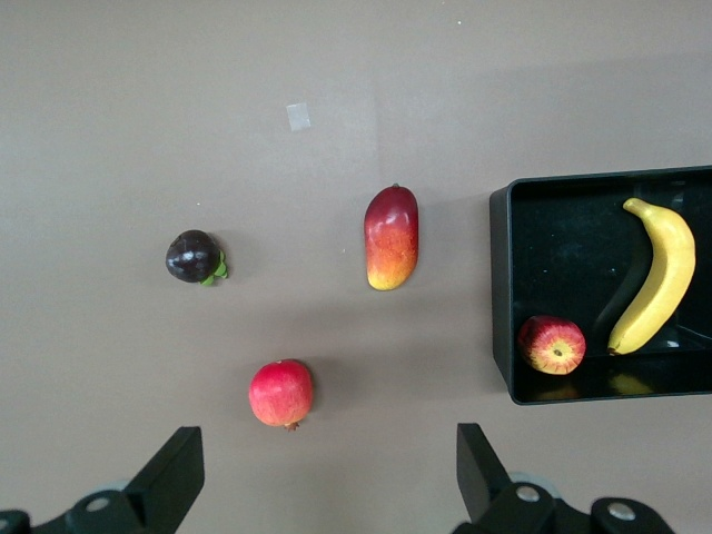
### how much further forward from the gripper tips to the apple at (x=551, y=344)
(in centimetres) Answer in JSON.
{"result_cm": 32.2}

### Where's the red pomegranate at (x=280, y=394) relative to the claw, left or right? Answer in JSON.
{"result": "left"}

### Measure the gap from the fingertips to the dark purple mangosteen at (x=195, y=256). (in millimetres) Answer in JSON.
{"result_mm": 380}

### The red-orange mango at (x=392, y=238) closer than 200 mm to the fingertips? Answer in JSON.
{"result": false}

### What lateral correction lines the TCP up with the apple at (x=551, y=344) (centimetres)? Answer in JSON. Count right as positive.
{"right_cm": 22.8}

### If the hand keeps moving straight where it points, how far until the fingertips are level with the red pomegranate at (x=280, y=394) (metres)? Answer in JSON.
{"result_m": 0.328}

